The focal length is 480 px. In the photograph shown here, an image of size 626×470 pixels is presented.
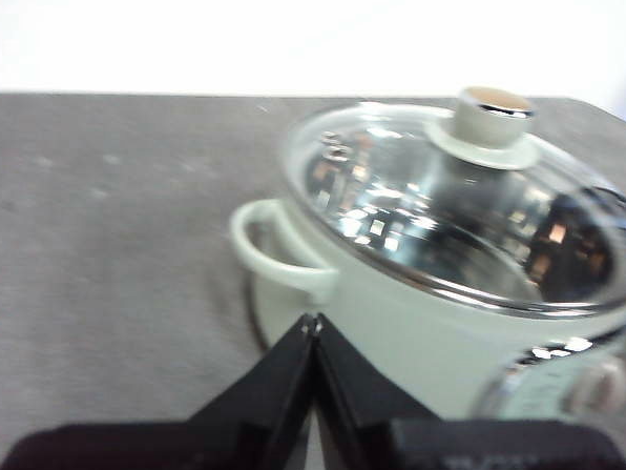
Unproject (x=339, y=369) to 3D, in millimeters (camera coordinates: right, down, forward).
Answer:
(5, 27, 97)

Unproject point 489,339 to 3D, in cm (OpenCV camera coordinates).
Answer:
(8.3, 4.9, 22.6)

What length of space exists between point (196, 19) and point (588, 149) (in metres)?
0.635

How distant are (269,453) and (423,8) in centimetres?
84.9

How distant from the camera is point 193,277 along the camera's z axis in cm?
39.9

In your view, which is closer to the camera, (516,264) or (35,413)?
(35,413)

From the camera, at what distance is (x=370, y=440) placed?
65 millimetres

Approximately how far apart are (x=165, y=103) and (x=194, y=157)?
0.166 meters

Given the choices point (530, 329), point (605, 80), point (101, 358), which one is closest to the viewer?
point (530, 329)

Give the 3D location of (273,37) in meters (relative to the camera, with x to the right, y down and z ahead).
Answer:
(-0.061, -0.305, 0.736)

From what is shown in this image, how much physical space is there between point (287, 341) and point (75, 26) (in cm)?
67.2

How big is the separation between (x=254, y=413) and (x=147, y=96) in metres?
0.694

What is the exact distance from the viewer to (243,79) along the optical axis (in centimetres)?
75.8

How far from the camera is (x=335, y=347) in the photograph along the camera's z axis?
0.356 feet

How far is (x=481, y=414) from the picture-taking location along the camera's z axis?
248 millimetres

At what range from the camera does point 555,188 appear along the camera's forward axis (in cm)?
36.7

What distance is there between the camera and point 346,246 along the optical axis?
0.789 feet

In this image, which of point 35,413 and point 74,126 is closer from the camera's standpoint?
point 35,413

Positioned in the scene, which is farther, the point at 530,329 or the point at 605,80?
the point at 605,80

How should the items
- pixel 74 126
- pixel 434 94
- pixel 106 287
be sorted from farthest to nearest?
pixel 434 94 > pixel 74 126 > pixel 106 287

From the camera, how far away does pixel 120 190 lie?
485 mm

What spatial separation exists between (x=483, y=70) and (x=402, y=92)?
17.4 cm

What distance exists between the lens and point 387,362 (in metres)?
0.255
